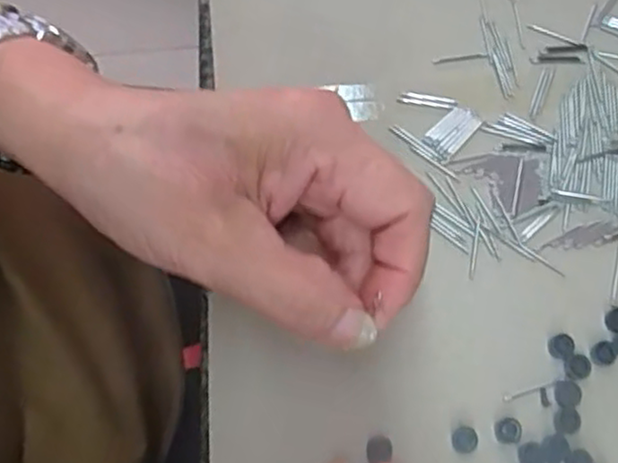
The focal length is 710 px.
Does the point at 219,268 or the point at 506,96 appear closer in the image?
the point at 219,268

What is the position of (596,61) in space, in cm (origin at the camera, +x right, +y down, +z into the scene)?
(12.6, -7.4, 29.0)

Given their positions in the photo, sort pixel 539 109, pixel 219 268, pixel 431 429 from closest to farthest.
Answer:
pixel 219 268 → pixel 431 429 → pixel 539 109

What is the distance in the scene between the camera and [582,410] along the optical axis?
250 mm

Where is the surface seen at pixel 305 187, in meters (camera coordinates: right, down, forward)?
(-0.001, -0.013, 0.211)

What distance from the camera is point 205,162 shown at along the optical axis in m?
0.208

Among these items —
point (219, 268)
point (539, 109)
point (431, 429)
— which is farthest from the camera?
point (539, 109)

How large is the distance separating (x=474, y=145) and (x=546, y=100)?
0.127ft

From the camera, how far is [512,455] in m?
0.250

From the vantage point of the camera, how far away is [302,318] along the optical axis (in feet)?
0.697

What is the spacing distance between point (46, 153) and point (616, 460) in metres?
0.214

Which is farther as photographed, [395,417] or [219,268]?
[395,417]

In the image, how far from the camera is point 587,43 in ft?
0.958

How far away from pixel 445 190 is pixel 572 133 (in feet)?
0.199

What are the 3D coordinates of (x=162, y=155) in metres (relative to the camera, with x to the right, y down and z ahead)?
(-0.041, -0.022, 0.209)

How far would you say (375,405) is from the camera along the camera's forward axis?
0.264 metres

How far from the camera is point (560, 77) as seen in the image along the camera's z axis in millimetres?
288

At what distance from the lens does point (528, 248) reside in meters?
0.270

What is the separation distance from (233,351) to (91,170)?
93mm

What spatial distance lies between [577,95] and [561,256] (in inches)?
2.82

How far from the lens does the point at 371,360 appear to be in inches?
10.58

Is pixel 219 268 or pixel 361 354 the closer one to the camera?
pixel 219 268

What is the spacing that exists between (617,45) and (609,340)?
13.1 centimetres
